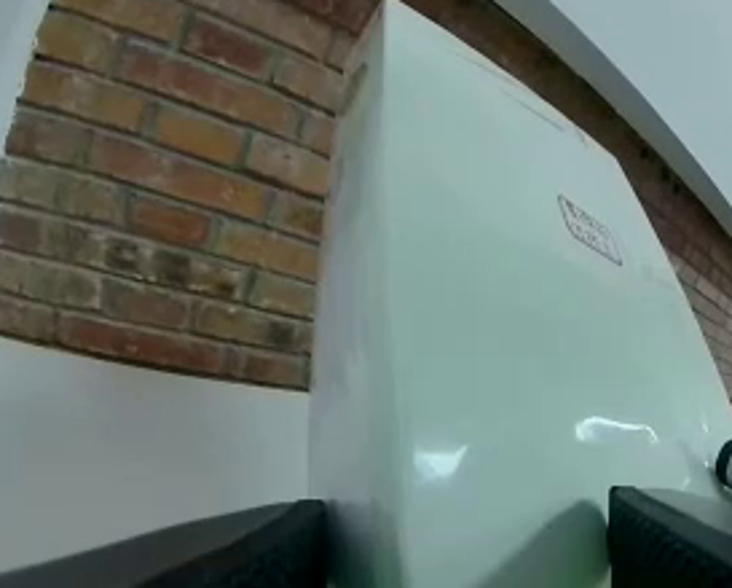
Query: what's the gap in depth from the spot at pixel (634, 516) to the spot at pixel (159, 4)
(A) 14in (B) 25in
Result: A
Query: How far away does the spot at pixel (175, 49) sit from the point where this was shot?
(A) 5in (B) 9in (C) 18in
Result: C
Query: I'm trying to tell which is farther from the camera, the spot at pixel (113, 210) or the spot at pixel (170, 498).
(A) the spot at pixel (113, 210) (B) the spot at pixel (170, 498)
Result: A
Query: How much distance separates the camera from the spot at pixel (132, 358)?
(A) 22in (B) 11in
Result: A
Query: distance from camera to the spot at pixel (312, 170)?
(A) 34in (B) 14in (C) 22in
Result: C
